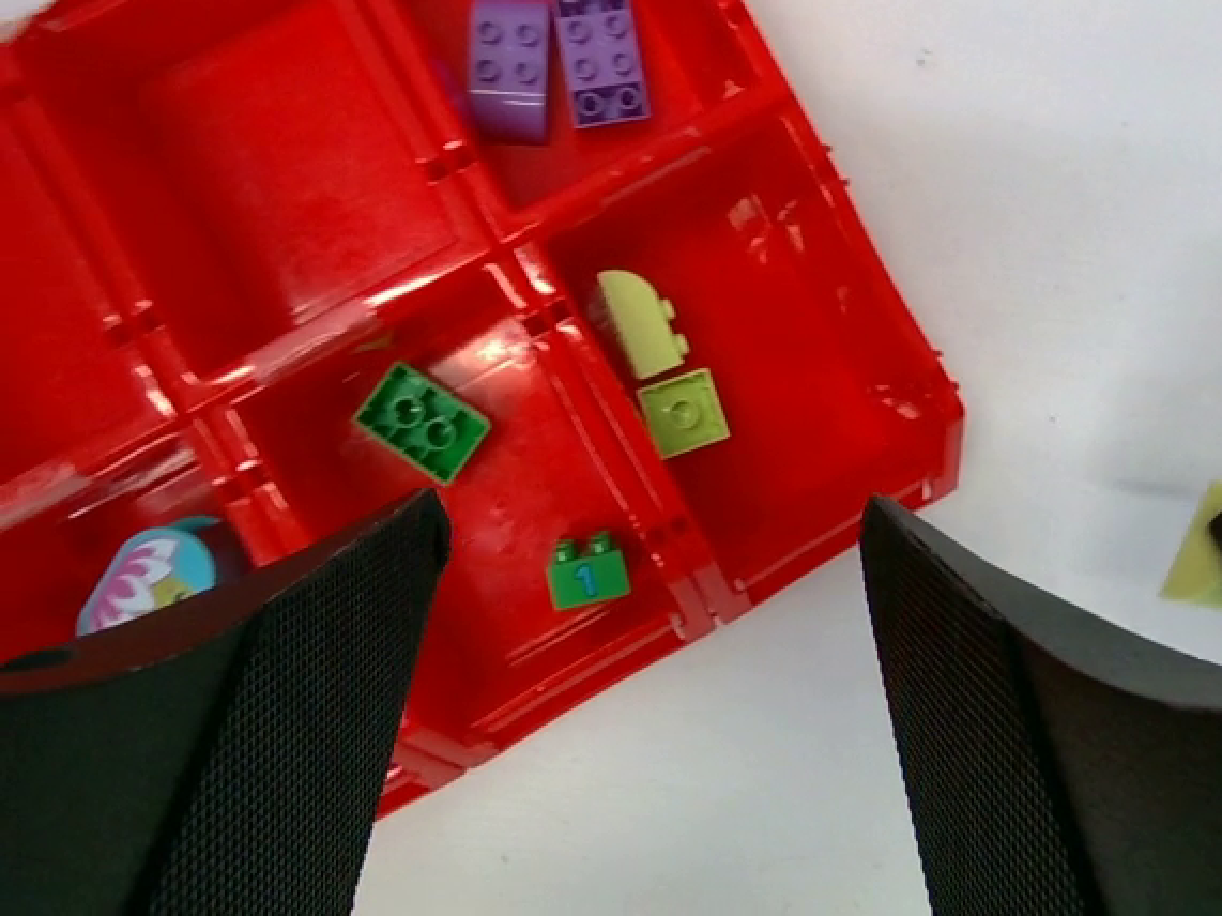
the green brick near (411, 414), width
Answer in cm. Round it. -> Looks like 3 cm.
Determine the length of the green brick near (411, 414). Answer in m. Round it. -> Probably 0.05 m.
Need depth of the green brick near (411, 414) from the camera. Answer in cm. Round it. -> About 35 cm.
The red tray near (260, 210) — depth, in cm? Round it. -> 36 cm.
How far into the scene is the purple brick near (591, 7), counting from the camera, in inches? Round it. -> Maybe 14 in.
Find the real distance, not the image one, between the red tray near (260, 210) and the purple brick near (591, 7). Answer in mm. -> Around 167 mm.
